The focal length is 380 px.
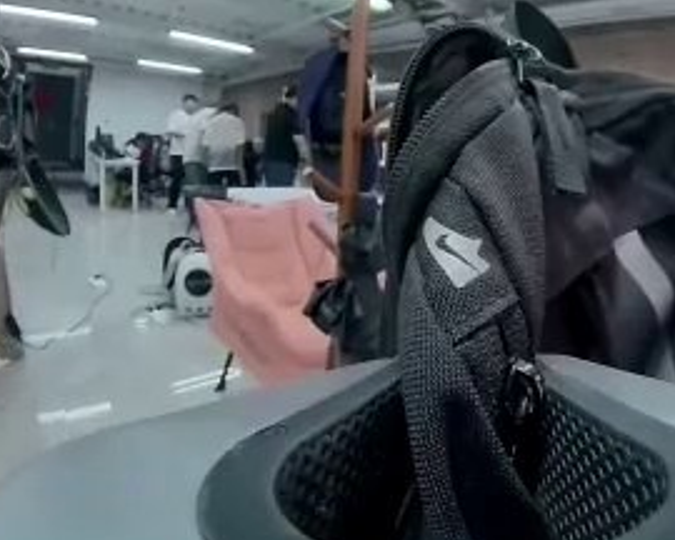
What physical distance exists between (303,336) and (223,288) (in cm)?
35.3

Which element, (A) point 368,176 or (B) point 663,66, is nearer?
(A) point 368,176

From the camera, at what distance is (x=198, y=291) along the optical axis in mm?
2652

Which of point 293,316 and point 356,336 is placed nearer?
point 356,336

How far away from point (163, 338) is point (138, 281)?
1085 mm

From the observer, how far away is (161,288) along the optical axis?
3133 mm

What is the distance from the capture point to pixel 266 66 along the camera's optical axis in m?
5.35

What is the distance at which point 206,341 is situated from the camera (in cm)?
241.6

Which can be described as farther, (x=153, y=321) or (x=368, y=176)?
(x=153, y=321)

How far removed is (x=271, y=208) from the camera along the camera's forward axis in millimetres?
1934

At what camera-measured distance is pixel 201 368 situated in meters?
2.14

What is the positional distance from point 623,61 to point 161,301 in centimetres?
438.3

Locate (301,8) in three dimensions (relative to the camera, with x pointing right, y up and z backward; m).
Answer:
(-0.641, 3.231, -4.171)

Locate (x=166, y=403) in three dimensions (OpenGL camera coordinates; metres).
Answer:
(-0.816, -0.641, -1.850)

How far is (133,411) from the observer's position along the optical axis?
1.78m

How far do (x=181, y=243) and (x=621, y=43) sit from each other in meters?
4.13

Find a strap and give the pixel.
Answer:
[481,363]

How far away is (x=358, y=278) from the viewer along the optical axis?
0.65 meters
